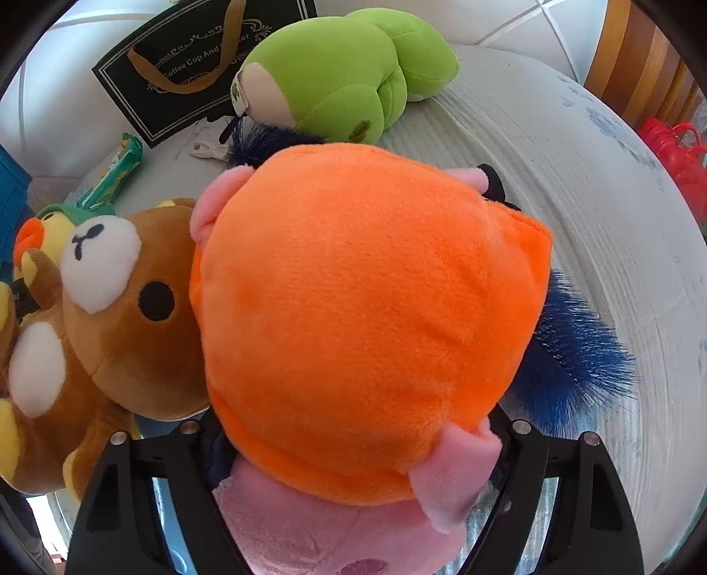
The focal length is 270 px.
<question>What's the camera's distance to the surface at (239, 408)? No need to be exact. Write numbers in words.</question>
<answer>seven centimetres</answer>
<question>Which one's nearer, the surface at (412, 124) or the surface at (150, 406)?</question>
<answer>the surface at (150, 406)</answer>
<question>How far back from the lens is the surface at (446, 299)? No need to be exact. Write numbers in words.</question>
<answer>six centimetres</answer>
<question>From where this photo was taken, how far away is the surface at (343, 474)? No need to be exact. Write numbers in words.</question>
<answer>six centimetres</answer>
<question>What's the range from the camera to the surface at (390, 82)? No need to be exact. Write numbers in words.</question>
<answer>sixteen centimetres</answer>
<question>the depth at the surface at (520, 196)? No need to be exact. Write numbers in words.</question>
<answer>seventeen centimetres</answer>
